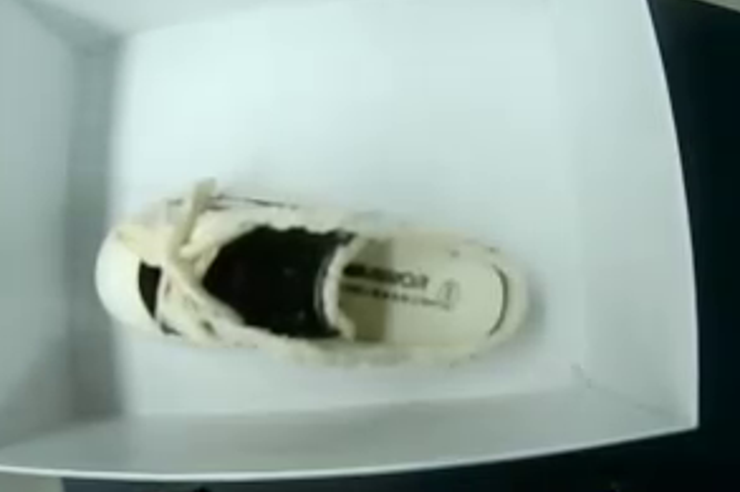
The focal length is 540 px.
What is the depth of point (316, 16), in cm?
33.5
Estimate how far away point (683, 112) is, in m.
0.344
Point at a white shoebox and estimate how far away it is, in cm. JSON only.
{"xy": [402, 39], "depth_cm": 33.6}
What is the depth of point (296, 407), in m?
0.341
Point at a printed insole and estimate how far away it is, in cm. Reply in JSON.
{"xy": [407, 291], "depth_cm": 31.6}
